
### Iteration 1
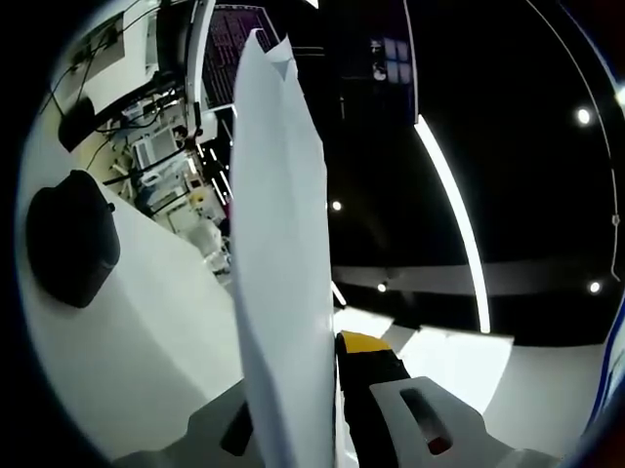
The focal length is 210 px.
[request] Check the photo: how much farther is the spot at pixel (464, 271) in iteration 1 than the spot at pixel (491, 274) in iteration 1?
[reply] 0.33 m.
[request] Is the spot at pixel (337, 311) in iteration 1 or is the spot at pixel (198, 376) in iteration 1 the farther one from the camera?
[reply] The spot at pixel (337, 311) in iteration 1.

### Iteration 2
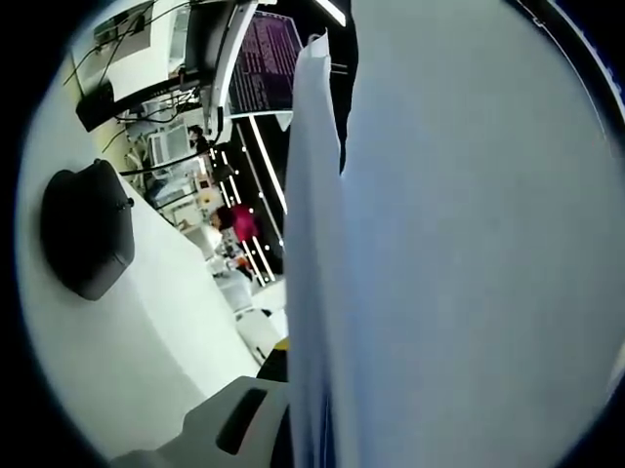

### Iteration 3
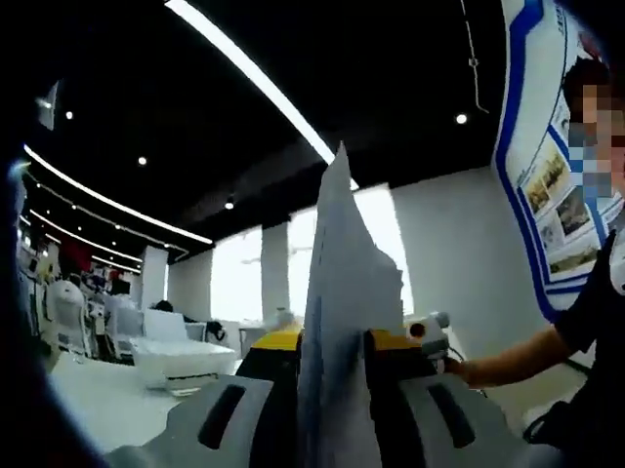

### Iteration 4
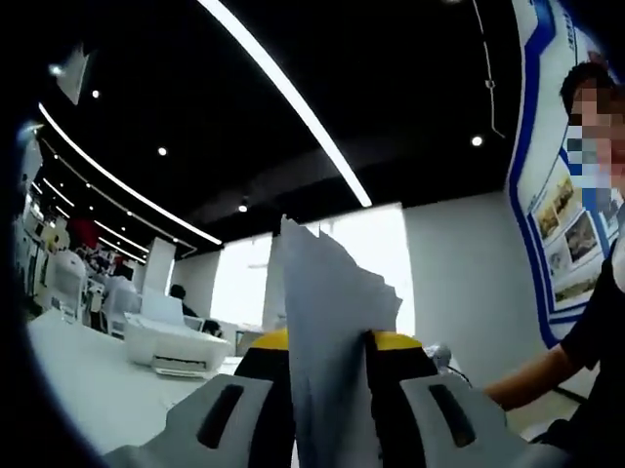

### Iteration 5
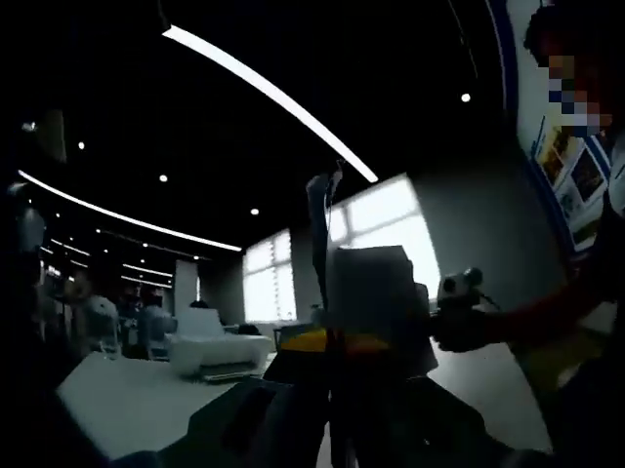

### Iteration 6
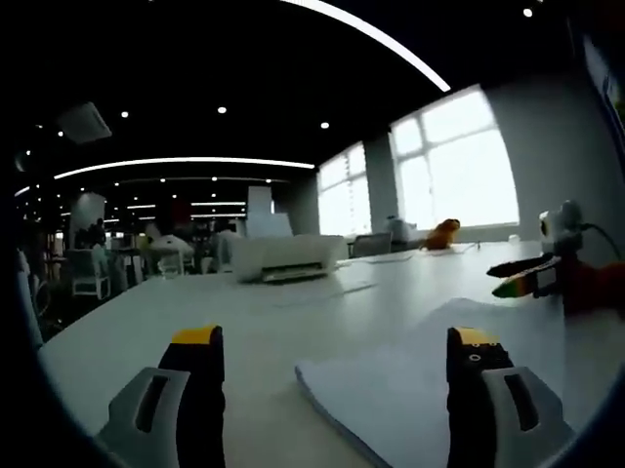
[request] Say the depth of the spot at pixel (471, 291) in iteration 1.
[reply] 2.16 m.
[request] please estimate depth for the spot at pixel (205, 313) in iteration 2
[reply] 0.33 m.
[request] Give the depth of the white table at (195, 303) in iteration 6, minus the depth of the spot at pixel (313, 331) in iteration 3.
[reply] 0.28 m.
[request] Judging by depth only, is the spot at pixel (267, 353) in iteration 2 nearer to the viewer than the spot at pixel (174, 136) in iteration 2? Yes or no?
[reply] Yes.
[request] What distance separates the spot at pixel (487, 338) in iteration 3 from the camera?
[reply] 1.59 m.
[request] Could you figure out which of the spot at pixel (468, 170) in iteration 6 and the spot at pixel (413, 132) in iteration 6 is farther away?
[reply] The spot at pixel (413, 132) in iteration 6.
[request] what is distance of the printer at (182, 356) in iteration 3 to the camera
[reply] 0.47 m.
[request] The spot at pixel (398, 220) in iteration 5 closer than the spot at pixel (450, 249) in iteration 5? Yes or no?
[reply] No.
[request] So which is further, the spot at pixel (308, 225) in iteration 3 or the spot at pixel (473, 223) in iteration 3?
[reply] The spot at pixel (308, 225) in iteration 3.
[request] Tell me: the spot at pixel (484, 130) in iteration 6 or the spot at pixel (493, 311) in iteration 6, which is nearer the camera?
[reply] The spot at pixel (493, 311) in iteration 6.
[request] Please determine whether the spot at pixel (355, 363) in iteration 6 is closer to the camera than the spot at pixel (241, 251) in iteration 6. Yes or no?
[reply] Yes.
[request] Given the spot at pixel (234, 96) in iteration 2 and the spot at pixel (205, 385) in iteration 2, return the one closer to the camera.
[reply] The spot at pixel (205, 385) in iteration 2.
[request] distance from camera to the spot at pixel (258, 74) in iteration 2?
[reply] 0.29 m.
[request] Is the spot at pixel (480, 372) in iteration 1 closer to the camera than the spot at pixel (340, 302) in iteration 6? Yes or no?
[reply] No.
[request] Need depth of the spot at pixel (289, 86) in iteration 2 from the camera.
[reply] 0.34 m.
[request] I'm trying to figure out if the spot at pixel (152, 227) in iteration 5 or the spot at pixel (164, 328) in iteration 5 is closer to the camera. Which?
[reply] The spot at pixel (164, 328) in iteration 5.
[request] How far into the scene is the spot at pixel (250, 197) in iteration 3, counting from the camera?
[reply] 3.20 m.
